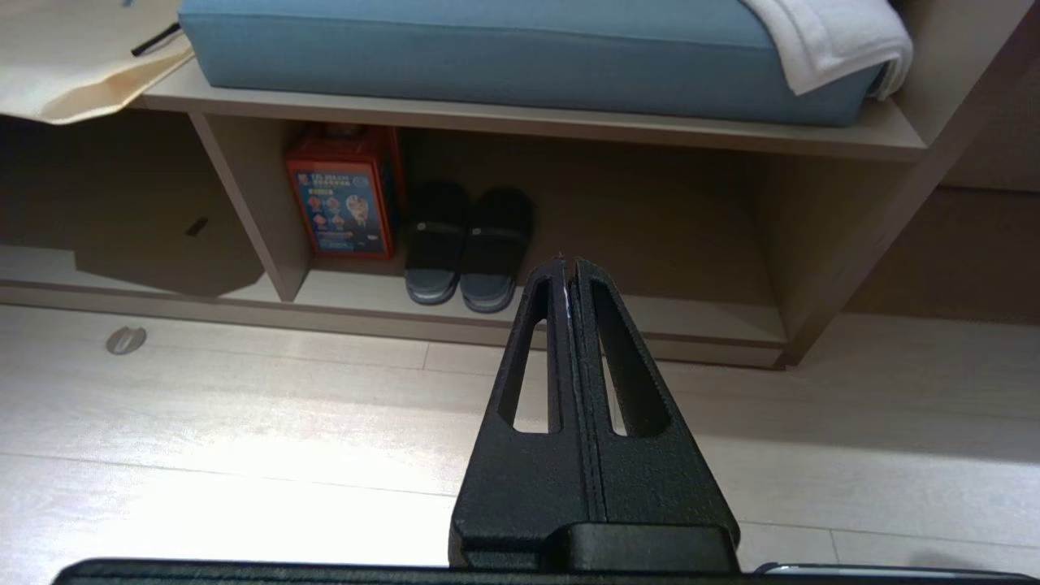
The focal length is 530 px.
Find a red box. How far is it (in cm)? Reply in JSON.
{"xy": [344, 157], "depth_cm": 77.3}
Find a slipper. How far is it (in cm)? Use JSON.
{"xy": [504, 210], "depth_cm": 93.7}
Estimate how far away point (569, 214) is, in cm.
97.6
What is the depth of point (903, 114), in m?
0.587
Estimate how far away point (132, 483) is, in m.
0.725
